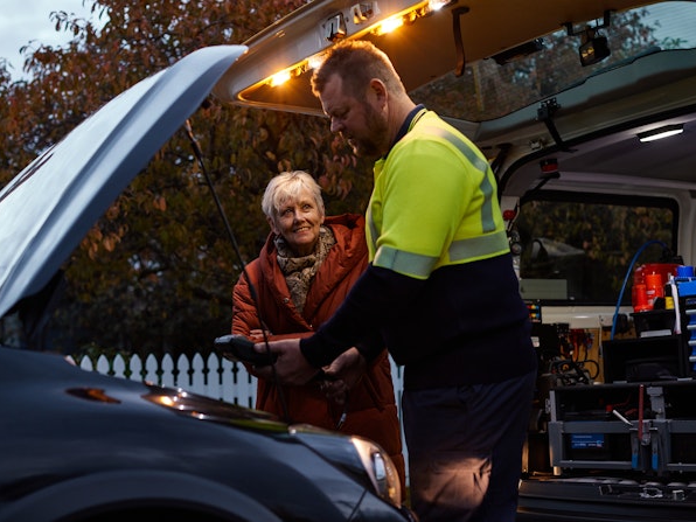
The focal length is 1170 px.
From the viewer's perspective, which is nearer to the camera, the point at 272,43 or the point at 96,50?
the point at 272,43

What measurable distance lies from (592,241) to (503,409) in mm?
4127

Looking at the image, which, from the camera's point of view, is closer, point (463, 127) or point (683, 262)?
point (463, 127)

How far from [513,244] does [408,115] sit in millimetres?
2924

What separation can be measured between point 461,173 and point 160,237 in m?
9.18

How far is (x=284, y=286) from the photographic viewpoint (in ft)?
14.6

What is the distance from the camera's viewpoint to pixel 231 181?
12414mm

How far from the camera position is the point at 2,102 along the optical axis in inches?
505

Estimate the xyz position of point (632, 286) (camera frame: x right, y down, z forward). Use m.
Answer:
(1.74, 0.16, 7.16)

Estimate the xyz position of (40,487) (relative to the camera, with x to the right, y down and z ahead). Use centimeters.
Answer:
(-62, 46, 235)

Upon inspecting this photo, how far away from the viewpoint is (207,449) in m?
2.52

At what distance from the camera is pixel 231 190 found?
12.3 meters

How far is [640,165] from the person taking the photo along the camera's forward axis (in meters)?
6.95

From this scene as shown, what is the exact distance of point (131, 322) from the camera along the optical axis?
19155 millimetres

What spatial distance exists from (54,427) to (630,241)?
18.0ft

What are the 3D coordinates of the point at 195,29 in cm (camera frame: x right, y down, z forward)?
(-153, -232, 1171)

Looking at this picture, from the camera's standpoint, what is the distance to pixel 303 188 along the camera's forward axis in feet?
14.8

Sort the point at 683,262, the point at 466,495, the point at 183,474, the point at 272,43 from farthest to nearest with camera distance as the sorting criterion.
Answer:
the point at 683,262 → the point at 272,43 → the point at 466,495 → the point at 183,474

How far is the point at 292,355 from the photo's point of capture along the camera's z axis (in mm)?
3631

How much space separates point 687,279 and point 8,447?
4233 mm

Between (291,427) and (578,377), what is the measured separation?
3.76m

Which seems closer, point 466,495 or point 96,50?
point 466,495

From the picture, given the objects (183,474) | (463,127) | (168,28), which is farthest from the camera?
(168,28)
